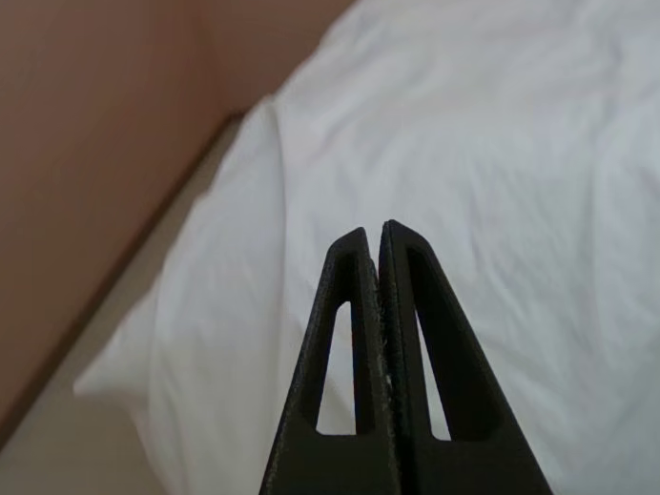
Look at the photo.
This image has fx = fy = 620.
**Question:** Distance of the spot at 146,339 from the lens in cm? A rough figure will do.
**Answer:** 57 centimetres

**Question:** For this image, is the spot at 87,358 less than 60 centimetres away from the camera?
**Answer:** no

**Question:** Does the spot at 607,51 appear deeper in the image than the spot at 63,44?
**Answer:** no

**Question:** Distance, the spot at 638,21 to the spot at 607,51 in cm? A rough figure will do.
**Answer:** 14 centimetres

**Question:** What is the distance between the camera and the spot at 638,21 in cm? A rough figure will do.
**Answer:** 77 centimetres

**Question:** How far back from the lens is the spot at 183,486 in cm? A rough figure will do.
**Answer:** 59 centimetres

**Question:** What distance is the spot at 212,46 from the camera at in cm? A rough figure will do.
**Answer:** 273 centimetres

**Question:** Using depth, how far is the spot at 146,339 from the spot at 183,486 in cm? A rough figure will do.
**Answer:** 15 centimetres

